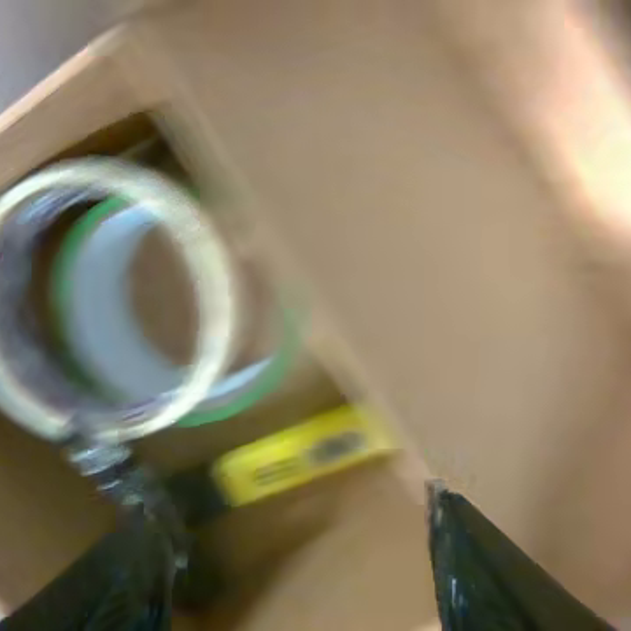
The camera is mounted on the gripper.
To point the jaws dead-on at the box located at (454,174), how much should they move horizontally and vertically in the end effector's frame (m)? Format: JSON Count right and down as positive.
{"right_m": 0.050, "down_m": -0.034}
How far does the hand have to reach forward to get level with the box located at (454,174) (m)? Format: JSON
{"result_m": 0.126}
